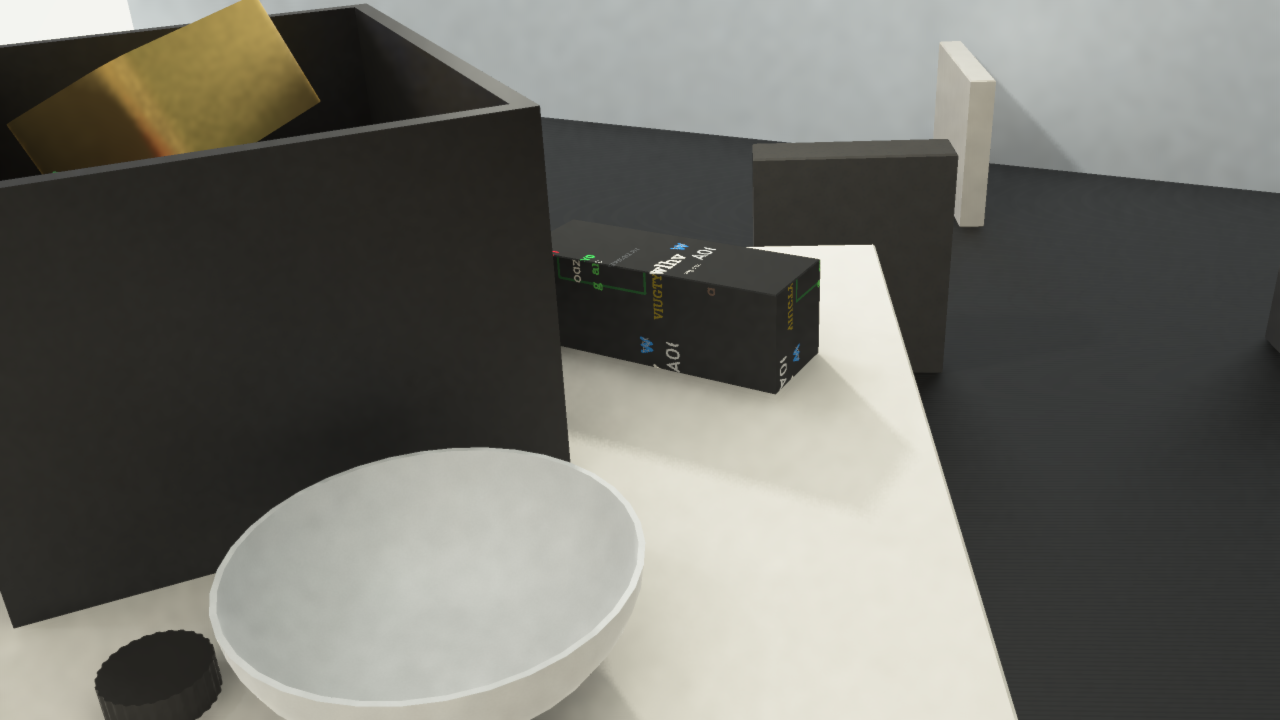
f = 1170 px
The bin at column 173, row 96 appears at a camera distance of seven hundred sixteen millimetres.
Of the two, the cap at column 160, row 678 and the box at column 686, row 304, the farther is the box.
Between the surface at column 654, row 151 and the bowl at column 431, row 588, the one that lies farther from the camera is the surface at column 654, row 151.
Out of the surface at column 147, row 445 and the surface at column 1165, row 201, closest to the camera is the surface at column 147, row 445.
The distance separating the cap at column 160, row 678 and the surface at column 204, row 419 is roughly one hundred twenty-nine millimetres.
The real-world distance between the bowl at column 431, row 588 and the box at column 686, row 304 is approximately two hundred seventy-eight millimetres.
The bin at column 173, row 96 and the surface at column 654, row 151 are three thousand five hundred fifty-nine millimetres apart.
